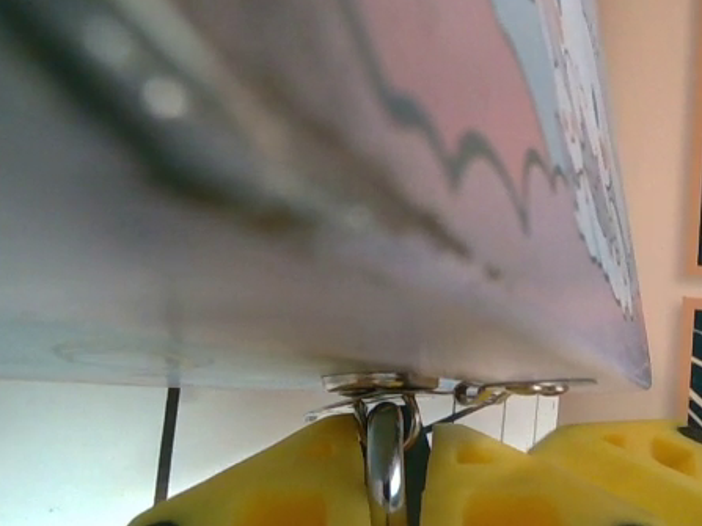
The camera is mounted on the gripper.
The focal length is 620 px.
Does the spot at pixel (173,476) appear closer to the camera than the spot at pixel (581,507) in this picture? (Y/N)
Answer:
N
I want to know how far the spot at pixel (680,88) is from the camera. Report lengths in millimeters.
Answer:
591
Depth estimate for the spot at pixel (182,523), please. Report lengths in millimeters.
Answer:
67
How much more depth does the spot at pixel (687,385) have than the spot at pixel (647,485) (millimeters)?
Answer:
443
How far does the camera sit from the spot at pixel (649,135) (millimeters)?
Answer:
601
